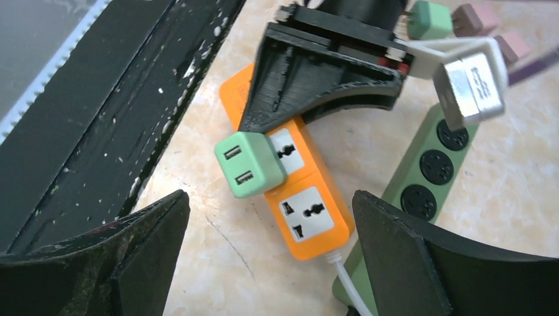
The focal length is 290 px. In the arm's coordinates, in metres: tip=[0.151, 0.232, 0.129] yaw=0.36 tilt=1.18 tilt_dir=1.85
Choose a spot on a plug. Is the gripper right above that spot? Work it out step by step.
Plug: pixel (249, 164)
Where the gripper would land: (247, 221)
Error right in the image: about -0.010 m
Error up in the image: about 0.028 m
Image right, in the arm's axes = (cos(yaw), sin(yaw)) = (cos(0.36), sin(0.36)) = (0.936, 0.352)
Image up, in the arm's axes = (-sin(yaw), cos(yaw)) = (-0.352, 0.936)
Move = error right * image right + error up * image up = -0.010 * (0.936, 0.352) + 0.028 * (-0.352, 0.936) = (-0.019, 0.023) m
New position = tip + move = (0.151, 0.232) + (-0.019, 0.023) = (0.132, 0.255) m
Length of the move = sqrt((-0.019)^2 + 0.023^2) = 0.030 m
Lined up (within 0.02 m)? 0.030 >= 0.02, so no
